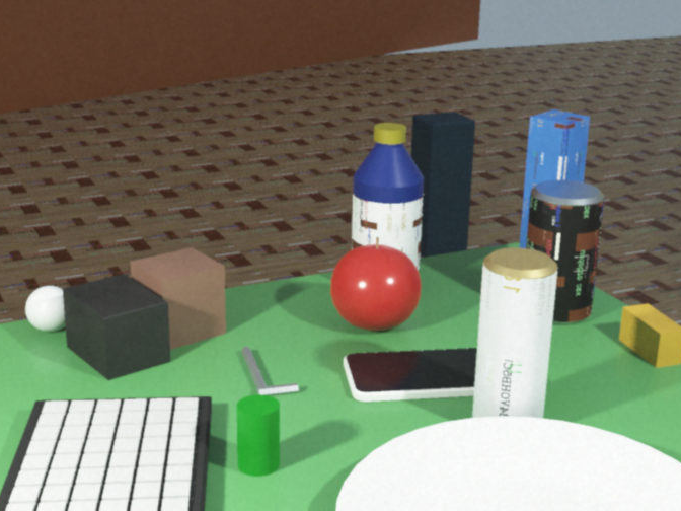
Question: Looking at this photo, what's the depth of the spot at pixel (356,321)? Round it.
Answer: 95cm from the camera.

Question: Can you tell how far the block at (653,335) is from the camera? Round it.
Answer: About 92cm.

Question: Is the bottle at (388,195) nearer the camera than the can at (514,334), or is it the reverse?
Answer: It looks like the can is nearer.

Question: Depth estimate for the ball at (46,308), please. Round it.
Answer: I'd estimate 94cm.

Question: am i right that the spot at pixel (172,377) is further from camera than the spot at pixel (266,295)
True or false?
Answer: false

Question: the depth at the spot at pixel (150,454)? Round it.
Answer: The spot at pixel (150,454) sits about 74cm away.

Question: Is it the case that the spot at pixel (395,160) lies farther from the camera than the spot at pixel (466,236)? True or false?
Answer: false

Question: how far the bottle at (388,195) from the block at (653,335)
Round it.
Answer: roughly 27cm

